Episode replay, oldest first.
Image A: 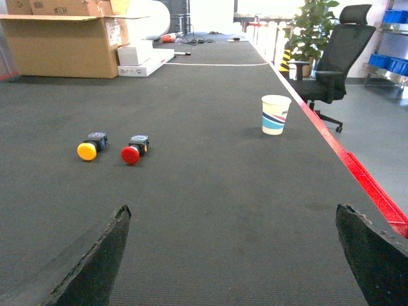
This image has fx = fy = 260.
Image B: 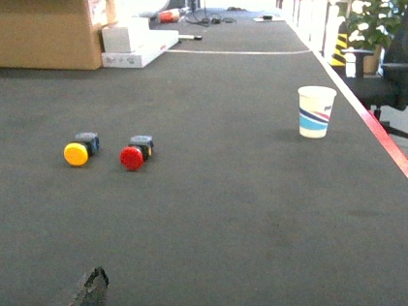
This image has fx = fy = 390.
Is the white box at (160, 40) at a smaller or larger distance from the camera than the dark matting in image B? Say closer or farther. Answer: farther
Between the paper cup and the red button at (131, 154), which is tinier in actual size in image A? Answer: the red button
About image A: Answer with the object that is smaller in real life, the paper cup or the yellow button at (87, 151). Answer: the yellow button
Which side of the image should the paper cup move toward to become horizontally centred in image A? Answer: left
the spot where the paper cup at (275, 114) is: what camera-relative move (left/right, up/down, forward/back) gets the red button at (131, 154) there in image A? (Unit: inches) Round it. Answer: right by 13 inches, up by 4 inches, forward by 5 inches
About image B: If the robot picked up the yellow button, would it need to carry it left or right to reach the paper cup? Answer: right
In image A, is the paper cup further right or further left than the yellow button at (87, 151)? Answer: right
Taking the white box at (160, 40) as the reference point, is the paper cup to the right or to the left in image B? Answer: right
